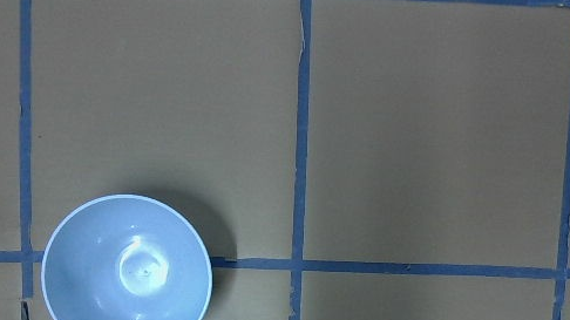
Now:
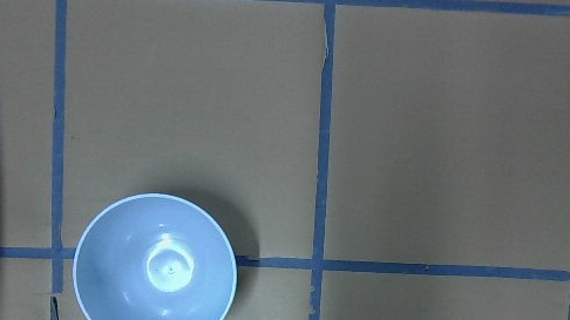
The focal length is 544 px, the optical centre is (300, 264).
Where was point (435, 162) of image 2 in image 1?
[416, 158]
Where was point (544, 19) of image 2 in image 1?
[527, 10]
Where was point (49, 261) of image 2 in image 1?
[19, 265]
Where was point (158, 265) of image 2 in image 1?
[132, 268]
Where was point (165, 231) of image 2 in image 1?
[137, 233]
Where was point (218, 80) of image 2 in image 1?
[191, 75]
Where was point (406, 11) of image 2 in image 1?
[385, 2]
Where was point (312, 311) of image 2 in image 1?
[292, 313]
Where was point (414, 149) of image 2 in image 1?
[395, 145]
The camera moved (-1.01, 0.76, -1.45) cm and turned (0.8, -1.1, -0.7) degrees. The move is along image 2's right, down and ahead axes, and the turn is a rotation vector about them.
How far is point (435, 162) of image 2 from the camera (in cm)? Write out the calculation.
Same point in image 1: (416, 158)
Lens distortion: small
Without the rotation = (416, 158) rotated by (-0.8, 1.1, 0.7) degrees = (428, 167)
Disparity in x = 428 - 435 = -7 px, too small to triangulate
Depth: about 50.1 cm
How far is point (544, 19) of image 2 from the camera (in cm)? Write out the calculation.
Same point in image 1: (527, 10)
Lens distortion: small
Without the rotation = (527, 10) rotated by (-0.8, 1.1, 0.7) degrees = (541, 20)
Disparity in x = 541 - 544 = -3 px, too small to triangulate
Depth: about 48.9 cm
